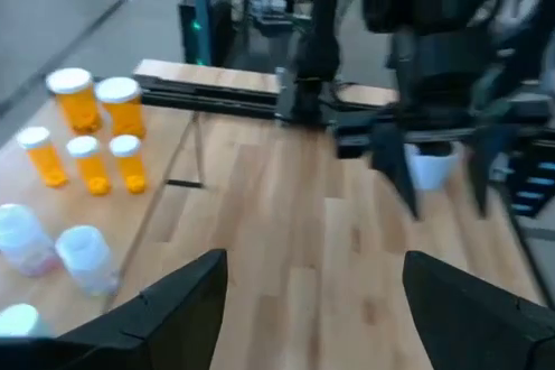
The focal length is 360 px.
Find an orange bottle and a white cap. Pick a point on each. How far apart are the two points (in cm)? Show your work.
Orange bottle: pixel (33, 138), depth ≈ 34.8 cm
White cap: pixel (67, 80), depth ≈ 41.2 cm
Offset across the image ≈ 7.9 cm
Depth offset = 41.2 − 34.8 = 6.4 cm
Straight-line distance = √(offset across the image² + depth offset²) = √(7.9² + 6.4²) = 10.2 cm
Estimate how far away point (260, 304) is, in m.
0.48
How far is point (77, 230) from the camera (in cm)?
28.3
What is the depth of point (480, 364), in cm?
7.2
